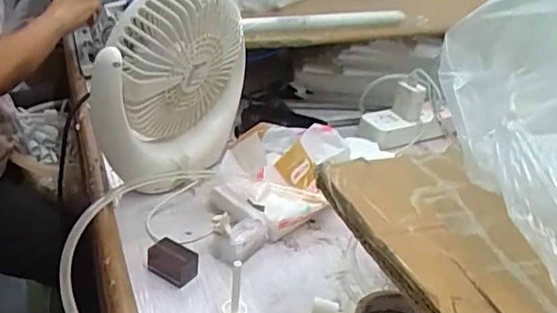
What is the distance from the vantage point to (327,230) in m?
0.55

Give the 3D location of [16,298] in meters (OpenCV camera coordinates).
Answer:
(-0.596, 0.324, 1.189)

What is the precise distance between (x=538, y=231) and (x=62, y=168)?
86.1 cm

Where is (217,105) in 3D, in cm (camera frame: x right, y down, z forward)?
(-7.1, -5.9, 62.1)

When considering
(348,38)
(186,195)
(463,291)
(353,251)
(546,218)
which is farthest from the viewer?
(348,38)

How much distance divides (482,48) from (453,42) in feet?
0.07

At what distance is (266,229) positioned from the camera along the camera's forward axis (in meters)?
0.50

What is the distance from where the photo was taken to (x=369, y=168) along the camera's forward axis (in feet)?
1.21

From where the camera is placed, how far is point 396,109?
731 millimetres

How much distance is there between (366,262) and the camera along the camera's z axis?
1.653 feet

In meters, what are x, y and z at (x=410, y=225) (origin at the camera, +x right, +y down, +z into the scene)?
(0.076, 0.040, 0.314)

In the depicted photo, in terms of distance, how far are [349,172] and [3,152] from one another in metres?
0.70

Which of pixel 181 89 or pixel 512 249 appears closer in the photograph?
pixel 512 249

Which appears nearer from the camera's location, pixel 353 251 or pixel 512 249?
pixel 512 249

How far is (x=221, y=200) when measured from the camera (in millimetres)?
546

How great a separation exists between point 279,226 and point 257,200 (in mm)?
34

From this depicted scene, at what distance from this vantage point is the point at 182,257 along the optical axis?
450 millimetres

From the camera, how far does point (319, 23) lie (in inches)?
28.35

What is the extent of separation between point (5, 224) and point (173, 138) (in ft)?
1.44

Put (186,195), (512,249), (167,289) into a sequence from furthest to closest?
(186,195) > (167,289) > (512,249)

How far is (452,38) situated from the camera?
349 millimetres

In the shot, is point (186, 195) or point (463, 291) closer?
point (463, 291)

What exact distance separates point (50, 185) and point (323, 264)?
61.7 centimetres
